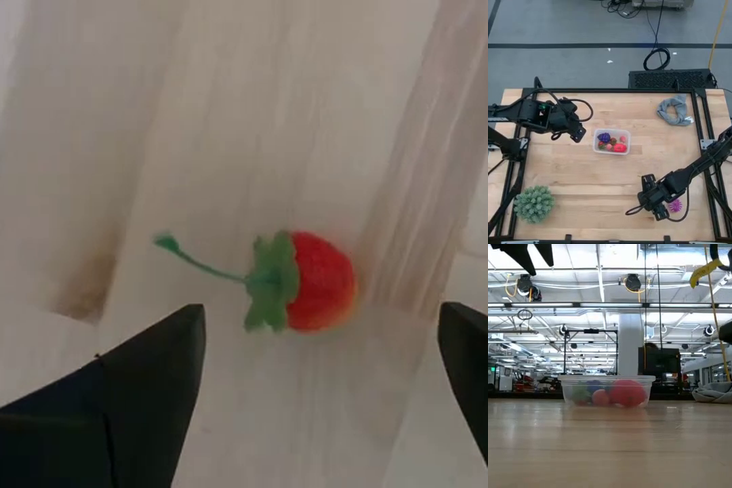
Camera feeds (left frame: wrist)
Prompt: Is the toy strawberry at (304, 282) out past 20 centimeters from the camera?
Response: Nope

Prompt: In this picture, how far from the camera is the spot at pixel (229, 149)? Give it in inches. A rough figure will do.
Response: Approx. 5 inches

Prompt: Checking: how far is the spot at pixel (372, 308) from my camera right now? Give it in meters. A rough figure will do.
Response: Approx. 0.12 meters

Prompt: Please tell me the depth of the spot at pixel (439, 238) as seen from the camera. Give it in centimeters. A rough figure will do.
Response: Approx. 12 centimeters

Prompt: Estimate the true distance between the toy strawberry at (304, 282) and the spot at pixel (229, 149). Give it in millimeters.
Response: Approx. 45 millimeters

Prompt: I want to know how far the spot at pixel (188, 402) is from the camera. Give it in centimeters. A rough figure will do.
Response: Approx. 9 centimeters

